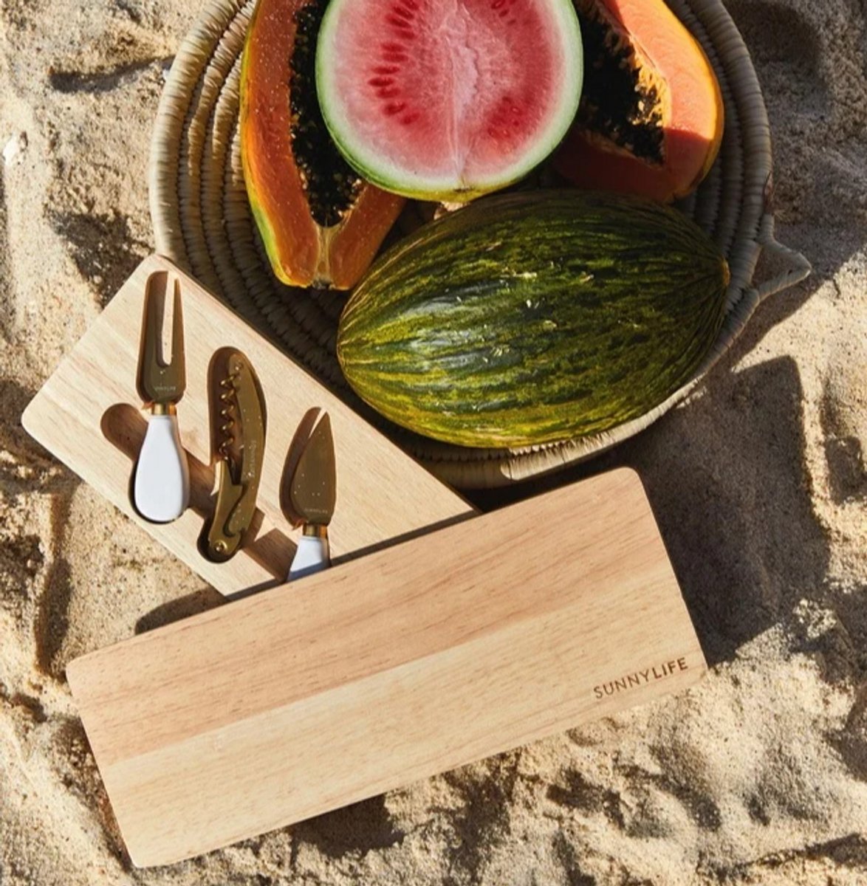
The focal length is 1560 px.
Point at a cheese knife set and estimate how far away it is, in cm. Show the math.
Position in the image: (336, 633)
Edge pixels: (22, 421), (682, 687)
Size in the image = √((682 − 22)² + (687 − 421)²) = 712 px
Real size ≈ 41.2 cm
Depth = focal length × real size / size in the image = 1560 × 41.2 / 712 = 90.3 cm
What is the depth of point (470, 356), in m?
0.809
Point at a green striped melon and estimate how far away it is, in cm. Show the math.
Position in the image: (534, 318)
Edge pixels: (340, 358), (728, 278)
Size in the image = √((728 − 340)² + (358 − 278)²) = 396 px
Real size ≈ 20.7 cm
Depth = focal length × real size / size in the image = 1560 × 20.7 / 396 = 81.5 cm
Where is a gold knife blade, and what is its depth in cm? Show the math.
Position in the image: (315, 478)
Edge pixels: (310, 524), (326, 412)
Size in the image = √((326 − 310)² + (524 − 412)²) = 113 px
Real size ≈ 6.6 cm
Depth = focal length × real size / size in the image = 1560 × 6.6 / 113 = 91.1 cm
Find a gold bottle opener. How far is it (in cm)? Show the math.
Position in the image: (235, 457)
Edge pixels: (225, 560), (244, 356)
Size in the image = √((244 − 225)² + (560 − 356)²) = 205 px
Real size ≈ 12.0 cm
Depth = focal length × real size / size in the image = 1560 × 12.0 / 205 = 91.3 cm
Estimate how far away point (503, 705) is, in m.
0.900
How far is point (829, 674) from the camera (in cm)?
94.3
